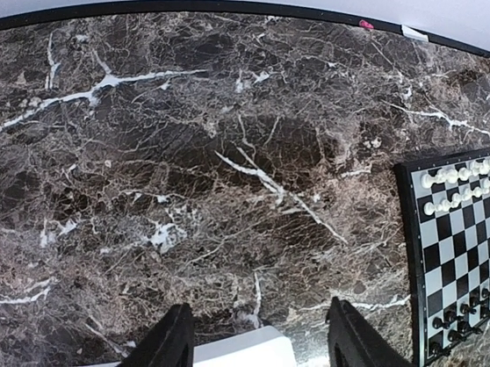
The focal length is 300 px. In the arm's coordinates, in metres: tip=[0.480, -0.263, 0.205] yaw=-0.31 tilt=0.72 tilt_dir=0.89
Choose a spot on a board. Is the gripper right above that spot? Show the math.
Board: at (459, 248)
Going straight down, the gripper lands at: (200, 262)
Gap right in the image ≈ 0.342 m
Gap up in the image ≈ -0.015 m, ignoring height (the point only appears above the landing spot because of the viewpoint)
Image right, in the arm's axes = (cos(yaw), sin(yaw)) = (cos(-0.31), sin(-0.31)) = (0.952, -0.305)
Image up, in the arm's axes = (-sin(yaw), cos(yaw)) = (0.305, 0.952)
Move = gap right · image right + gap up · image up = 0.342 · (0.952, -0.305) + (-0.015) · (0.305, 0.952) = (0.321, -0.119) m
Goal = tip + move = (0.480, -0.263) + (0.321, -0.119) = (0.801, -0.382) m
Length of the move = √(0.321² + (-0.119)²) = 0.342 m
Lined up (within 0.02 m)? 0.342 ≥ 0.02, so no
